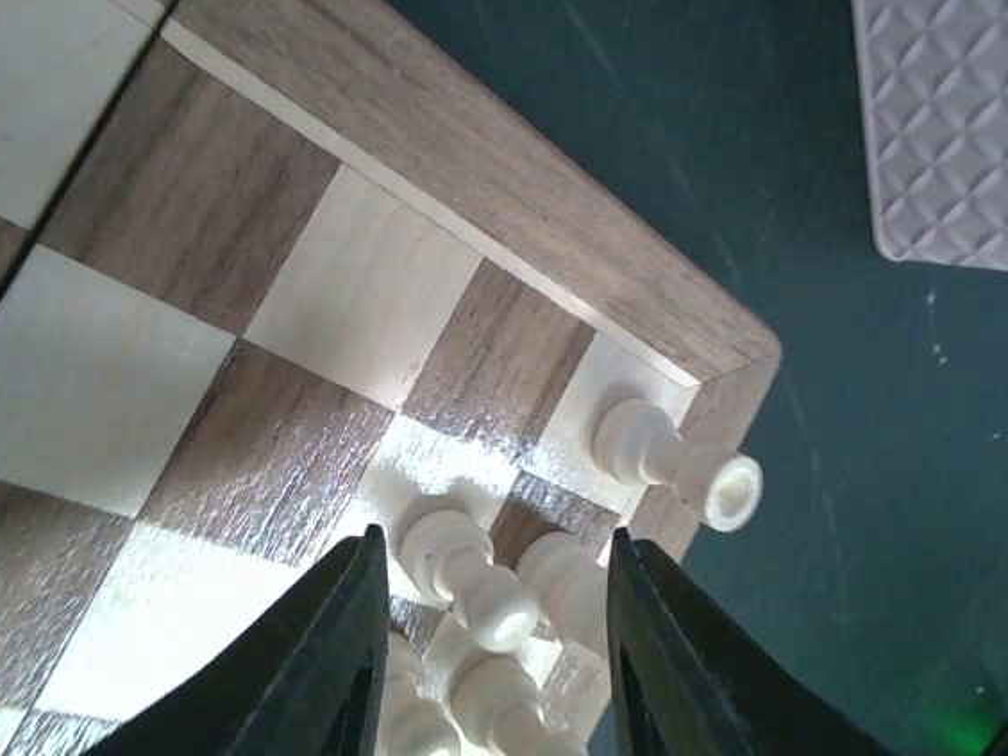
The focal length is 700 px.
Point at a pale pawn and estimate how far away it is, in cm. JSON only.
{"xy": [638, 444], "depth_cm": 13.4}
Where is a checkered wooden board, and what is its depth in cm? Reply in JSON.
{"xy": [252, 352], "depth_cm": 10.6}
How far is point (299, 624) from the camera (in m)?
0.07
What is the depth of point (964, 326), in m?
0.25
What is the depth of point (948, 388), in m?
0.25
